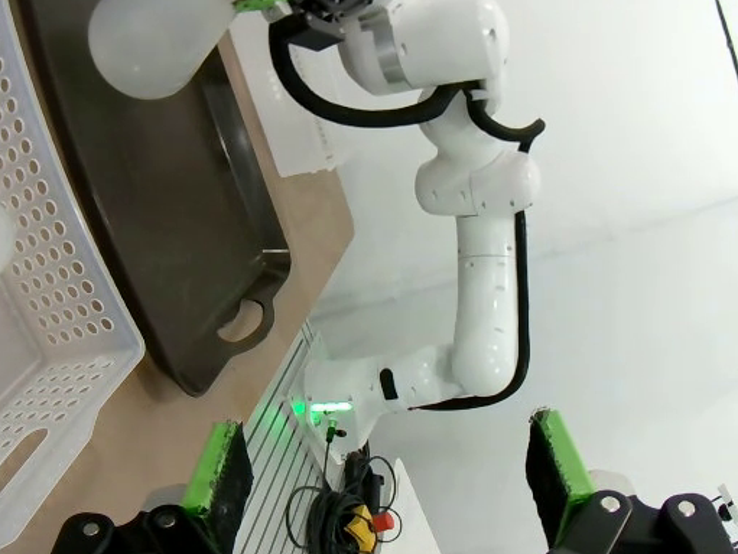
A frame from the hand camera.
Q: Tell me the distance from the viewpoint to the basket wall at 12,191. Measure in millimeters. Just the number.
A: 232
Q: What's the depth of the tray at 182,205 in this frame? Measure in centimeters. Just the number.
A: 46.8
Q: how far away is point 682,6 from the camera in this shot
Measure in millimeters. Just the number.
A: 1258
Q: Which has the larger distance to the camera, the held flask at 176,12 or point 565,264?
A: point 565,264
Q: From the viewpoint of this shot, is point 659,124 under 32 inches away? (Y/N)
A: N.
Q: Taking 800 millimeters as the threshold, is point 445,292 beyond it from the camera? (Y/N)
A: Y.
